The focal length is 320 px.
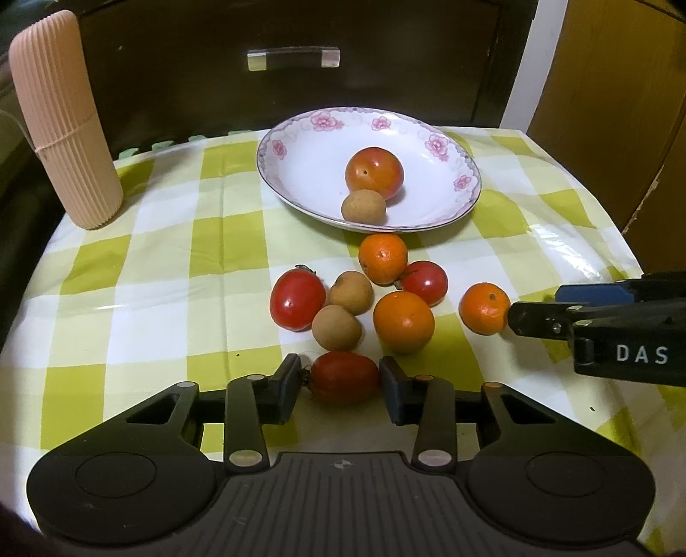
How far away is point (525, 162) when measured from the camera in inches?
12.00

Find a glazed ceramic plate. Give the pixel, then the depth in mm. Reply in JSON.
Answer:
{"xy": [429, 129], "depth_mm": 279}

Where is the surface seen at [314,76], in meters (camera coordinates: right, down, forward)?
(-0.028, -0.224, 0.282)

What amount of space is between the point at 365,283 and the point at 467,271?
0.278ft

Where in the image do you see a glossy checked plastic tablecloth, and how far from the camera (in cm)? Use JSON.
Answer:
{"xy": [163, 257], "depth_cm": 20.4}

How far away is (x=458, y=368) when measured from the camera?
0.177 meters

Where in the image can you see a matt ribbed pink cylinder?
(64,124)

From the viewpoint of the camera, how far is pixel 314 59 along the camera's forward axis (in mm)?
253

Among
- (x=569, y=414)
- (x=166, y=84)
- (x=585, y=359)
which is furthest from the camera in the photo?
(x=166, y=84)

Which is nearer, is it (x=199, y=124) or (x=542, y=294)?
(x=542, y=294)

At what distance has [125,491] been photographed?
4.2 centimetres

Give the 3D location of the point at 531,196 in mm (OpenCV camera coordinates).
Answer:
(196, -98, 283)

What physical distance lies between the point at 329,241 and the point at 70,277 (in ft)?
0.682

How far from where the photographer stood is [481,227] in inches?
9.77

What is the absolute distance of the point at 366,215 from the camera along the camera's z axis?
0.681 feet

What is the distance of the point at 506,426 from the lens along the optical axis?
68mm

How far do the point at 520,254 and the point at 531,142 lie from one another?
0.762 ft

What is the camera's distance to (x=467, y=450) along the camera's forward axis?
14.3cm

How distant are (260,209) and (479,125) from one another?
1.020 feet

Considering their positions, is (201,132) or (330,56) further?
(201,132)
